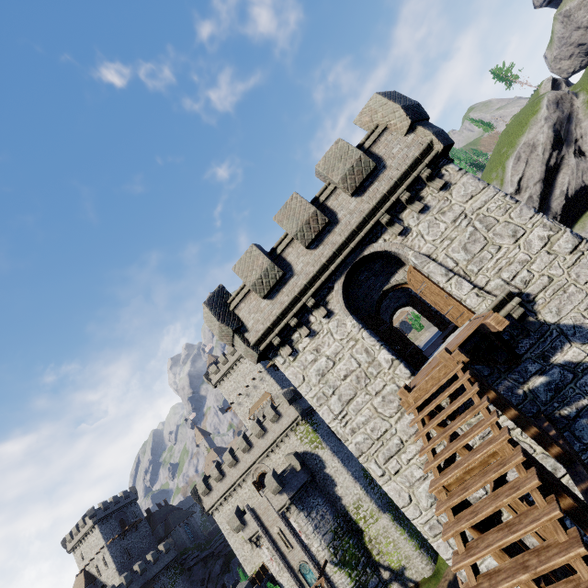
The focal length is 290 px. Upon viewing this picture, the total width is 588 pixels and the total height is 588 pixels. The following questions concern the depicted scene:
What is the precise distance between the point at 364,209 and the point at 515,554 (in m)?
9.39

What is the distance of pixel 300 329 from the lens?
11250 millimetres

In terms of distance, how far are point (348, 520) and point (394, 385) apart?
33812 millimetres

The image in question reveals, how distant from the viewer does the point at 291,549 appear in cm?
3272

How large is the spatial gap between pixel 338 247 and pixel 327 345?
364 centimetres

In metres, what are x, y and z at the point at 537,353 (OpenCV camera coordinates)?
(7.08, 1.72, 8.53)

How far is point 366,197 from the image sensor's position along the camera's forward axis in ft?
34.9

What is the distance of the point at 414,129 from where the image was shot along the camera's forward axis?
404 inches

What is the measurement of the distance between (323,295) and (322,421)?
113 feet

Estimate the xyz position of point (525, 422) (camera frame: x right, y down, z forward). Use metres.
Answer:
(4.85, 2.68, 6.14)

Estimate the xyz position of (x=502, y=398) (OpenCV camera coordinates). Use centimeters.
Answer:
(451, 226, 637)

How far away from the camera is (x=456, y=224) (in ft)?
32.3

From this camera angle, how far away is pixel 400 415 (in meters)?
9.66

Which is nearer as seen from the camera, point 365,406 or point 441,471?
point 441,471

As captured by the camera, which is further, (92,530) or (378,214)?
(92,530)

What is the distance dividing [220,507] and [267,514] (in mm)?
9944

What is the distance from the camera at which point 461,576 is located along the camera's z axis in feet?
28.0

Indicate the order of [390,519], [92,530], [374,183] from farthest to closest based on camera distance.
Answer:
[92,530], [390,519], [374,183]

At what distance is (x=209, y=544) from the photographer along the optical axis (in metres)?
66.4

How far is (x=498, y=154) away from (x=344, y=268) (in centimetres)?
7145

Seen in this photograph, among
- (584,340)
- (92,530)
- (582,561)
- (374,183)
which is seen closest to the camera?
(582,561)

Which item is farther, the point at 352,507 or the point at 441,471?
the point at 352,507

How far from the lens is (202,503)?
135 ft
